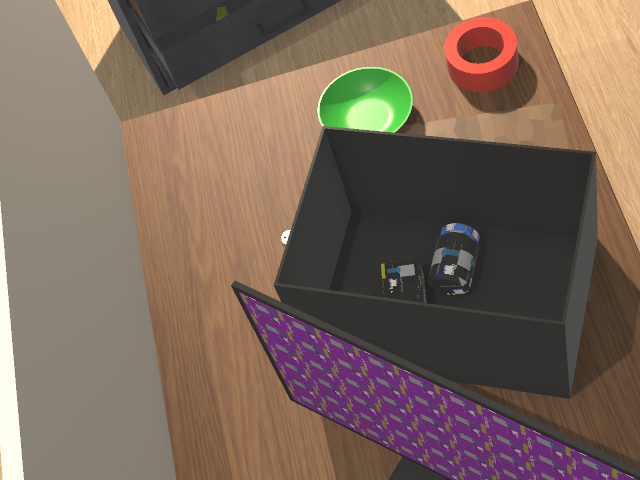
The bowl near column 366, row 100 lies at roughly 2.1 m from the camera.
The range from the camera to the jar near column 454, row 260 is 1.8 m.
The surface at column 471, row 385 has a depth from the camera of 1.8 m.
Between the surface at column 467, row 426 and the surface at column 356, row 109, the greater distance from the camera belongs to the surface at column 356, row 109.
